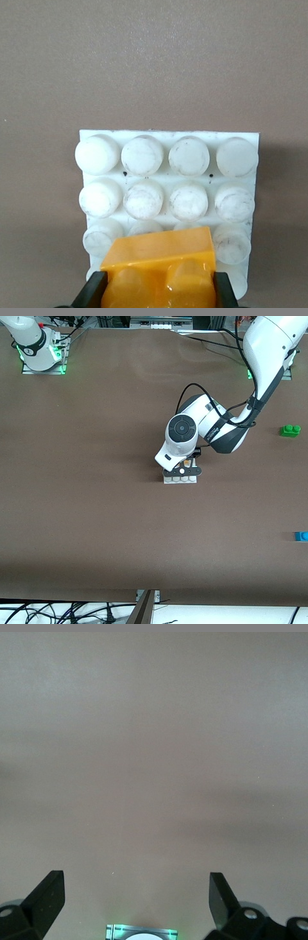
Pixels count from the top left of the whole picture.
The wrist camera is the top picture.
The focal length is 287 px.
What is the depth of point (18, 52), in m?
0.199
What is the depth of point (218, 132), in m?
0.205
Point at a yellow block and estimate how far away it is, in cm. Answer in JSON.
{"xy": [159, 282], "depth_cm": 15.5}
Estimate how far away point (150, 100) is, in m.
0.203
